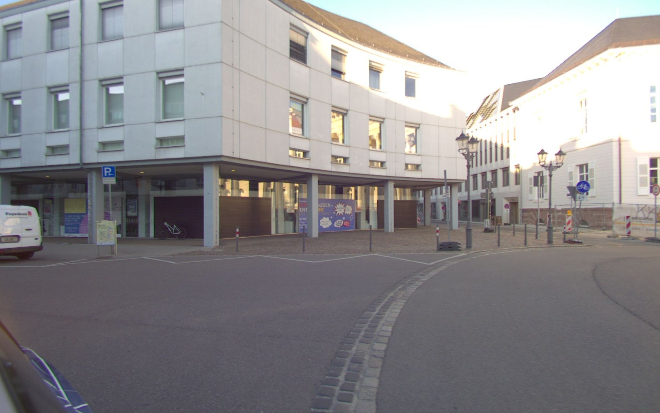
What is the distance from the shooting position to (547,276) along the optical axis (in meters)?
7.46

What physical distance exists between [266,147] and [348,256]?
7179 millimetres

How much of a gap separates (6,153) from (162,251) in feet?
37.4

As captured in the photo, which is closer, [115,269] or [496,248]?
[115,269]

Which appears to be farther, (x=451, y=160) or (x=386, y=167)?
(x=451, y=160)

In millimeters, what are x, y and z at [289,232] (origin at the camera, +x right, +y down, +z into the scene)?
(-2228, 1691, 21903)

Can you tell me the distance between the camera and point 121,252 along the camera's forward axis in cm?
1347

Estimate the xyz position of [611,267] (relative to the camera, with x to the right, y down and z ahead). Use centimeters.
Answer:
(740, 155, 887)

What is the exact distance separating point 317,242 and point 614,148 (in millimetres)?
24138

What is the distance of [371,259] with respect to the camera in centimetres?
1091

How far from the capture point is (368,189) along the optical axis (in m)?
28.9

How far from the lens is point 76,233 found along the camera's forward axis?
19834 mm

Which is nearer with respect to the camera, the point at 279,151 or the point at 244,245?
the point at 244,245

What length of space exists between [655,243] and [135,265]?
23.2m

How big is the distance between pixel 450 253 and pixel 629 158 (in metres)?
22.8

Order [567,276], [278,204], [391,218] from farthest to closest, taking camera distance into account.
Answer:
[391,218]
[278,204]
[567,276]

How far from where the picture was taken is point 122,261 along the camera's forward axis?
1079cm

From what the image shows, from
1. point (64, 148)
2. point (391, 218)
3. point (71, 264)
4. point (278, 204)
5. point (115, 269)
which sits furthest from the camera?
point (391, 218)

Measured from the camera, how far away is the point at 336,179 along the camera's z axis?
2160 cm

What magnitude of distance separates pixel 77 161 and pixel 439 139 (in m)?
21.8

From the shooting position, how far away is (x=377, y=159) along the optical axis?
22.0 meters

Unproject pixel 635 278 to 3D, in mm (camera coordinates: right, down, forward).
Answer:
(6569, 1492, 7243)

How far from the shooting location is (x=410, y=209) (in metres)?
27.4
